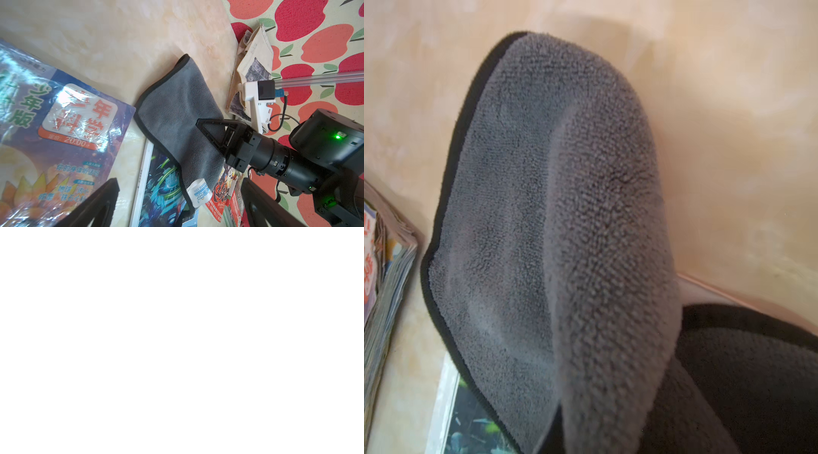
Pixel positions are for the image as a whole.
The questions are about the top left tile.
How far are the tips of the gripper jaws from the white label @ (198, 193)? Report lengths in meters.
Around 0.166 metres.
